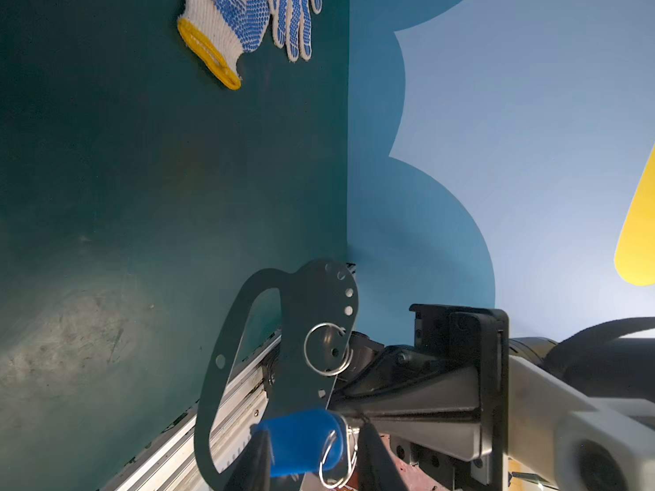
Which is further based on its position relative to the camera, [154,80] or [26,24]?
[154,80]

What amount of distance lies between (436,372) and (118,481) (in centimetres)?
28.9

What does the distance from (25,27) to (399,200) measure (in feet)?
2.03

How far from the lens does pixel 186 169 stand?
0.925 feet

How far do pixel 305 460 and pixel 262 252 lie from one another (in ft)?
1.07

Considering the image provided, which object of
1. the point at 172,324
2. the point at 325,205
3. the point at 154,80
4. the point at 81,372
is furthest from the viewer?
the point at 325,205

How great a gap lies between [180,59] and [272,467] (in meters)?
0.30

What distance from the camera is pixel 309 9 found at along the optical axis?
46.3 centimetres

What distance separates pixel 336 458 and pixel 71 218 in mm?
225

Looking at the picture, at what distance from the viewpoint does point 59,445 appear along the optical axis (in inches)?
7.69

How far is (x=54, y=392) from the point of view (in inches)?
7.54

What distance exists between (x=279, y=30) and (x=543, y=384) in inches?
16.93

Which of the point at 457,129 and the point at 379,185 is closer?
the point at 457,129

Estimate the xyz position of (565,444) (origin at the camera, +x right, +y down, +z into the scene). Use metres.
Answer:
(0.096, 0.074, 0.118)

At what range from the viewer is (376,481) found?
2.60 inches

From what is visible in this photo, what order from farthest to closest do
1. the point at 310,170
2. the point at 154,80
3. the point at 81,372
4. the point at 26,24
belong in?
the point at 310,170 → the point at 154,80 → the point at 81,372 → the point at 26,24

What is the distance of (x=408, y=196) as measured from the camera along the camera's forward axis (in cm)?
68.4

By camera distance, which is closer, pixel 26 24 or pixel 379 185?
pixel 26 24

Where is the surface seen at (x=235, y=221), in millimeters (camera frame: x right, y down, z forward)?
(-111, -25, 350)

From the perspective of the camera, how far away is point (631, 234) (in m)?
0.56

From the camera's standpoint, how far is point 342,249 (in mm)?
688

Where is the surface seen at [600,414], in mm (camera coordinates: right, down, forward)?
(109, 63, 120)

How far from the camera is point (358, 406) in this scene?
150mm
